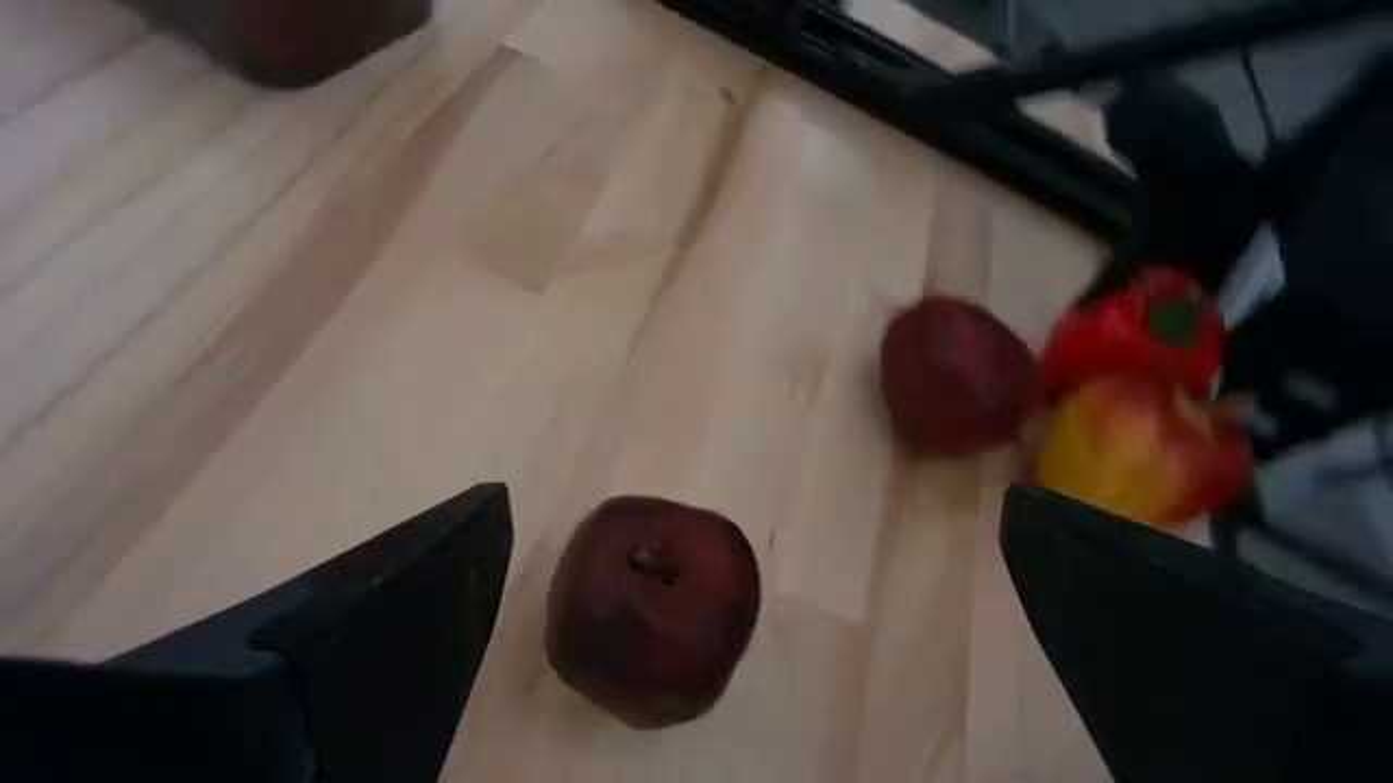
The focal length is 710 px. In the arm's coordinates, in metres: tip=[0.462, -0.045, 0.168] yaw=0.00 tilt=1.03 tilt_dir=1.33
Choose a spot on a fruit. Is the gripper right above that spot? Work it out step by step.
Fruit: pixel (656, 579)
Going straight down, the gripper lands at: (595, 688)
Error right in the image ≈ 0.010 m
Error up in the image ≈ 0.025 m
Image right, in the arm's axes = (cos(yaw), sin(yaw)) = (cos(0.00), sin(0.00)) = (1.000, 0.000)
Image up, in the arm's axes = (-sin(yaw), cos(yaw)) = (0.000, 1.000)
Move = error right × image right + error up × image up = 0.010 × (1.000, 0.000) + 0.025 × (0.000, 1.000) = (0.010, 0.025) m
New position = tip + move = (0.462, -0.045) + (0.010, 0.025) = (0.472, -0.020) m
Length of the move = √(0.010² + 0.025²) = 0.027 m
Lined up (within 0.02 m)? 0.027 ≥ 0.02, so no
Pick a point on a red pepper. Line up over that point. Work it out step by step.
Red pepper: pixel (1148, 333)
Going straight down, the gripper lands at: (595, 688)
Error right in the image ≈ 0.232 m
Error up in the image ≈ 0.163 m
Image right, in the arm's axes = (cos(yaw), sin(yaw)) = (cos(0.00), sin(0.00)) = (1.000, 0.000)
Image up, in the arm's axes = (-sin(yaw), cos(yaw)) = (0.000, 1.000)
Move = error right × image right + error up × image up = 0.232 × (1.000, 0.000) + 0.163 × (0.000, 1.000) = (0.232, 0.163) m
New position = tip + move = (0.462, -0.045) + (0.232, 0.163) = (0.694, 0.118) m
Length of the move = √(0.232² + 0.163²) = 0.284 m
Lined up to begin with (within 0.02 m)? 0.284 ≥ 0.02, so no
